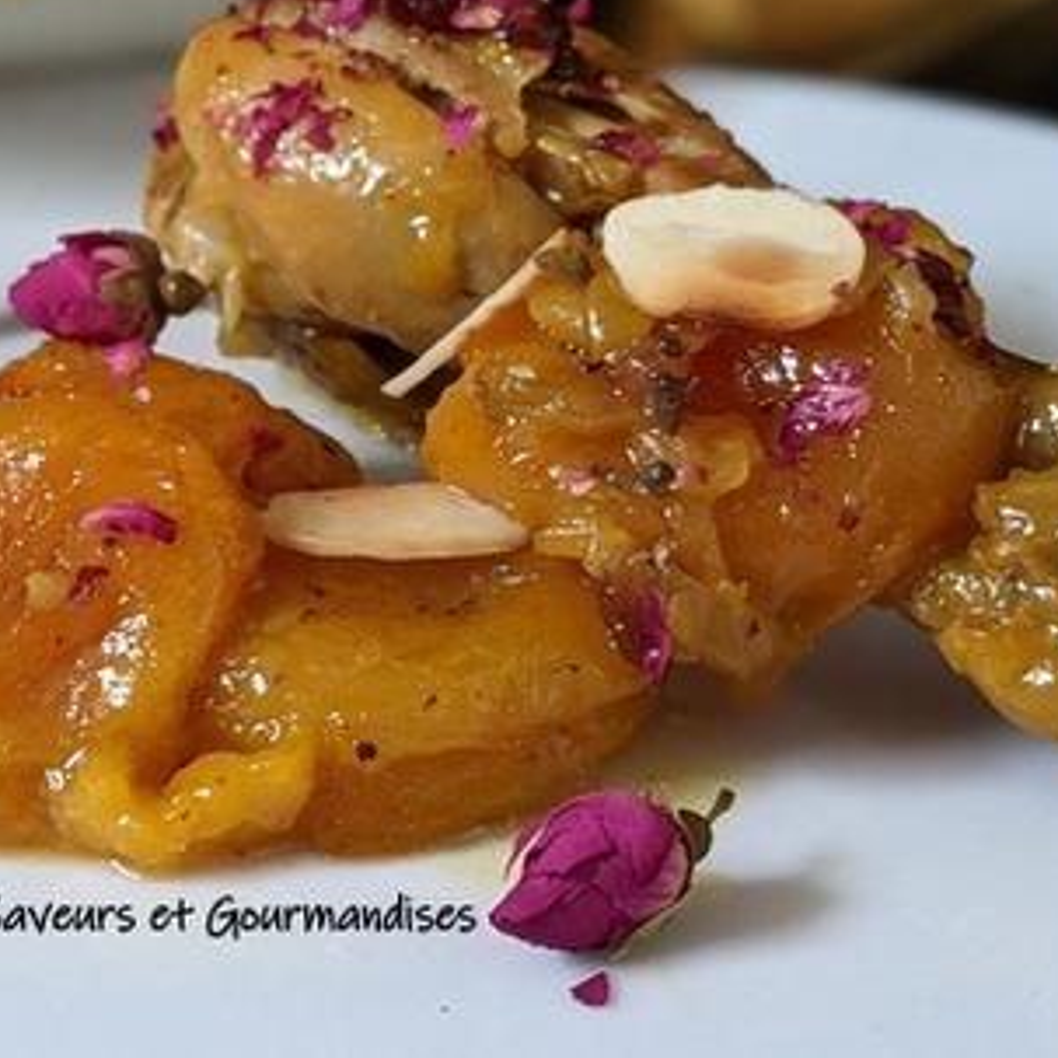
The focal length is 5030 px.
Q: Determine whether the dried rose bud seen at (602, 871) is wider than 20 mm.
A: no
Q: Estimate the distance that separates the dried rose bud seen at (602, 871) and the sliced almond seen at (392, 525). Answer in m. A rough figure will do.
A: 0.03 m
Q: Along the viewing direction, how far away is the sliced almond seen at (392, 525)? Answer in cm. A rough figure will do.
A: 33 cm
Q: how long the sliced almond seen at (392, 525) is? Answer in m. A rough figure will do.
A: 0.02 m
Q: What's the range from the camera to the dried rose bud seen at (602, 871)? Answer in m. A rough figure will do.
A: 0.31 m
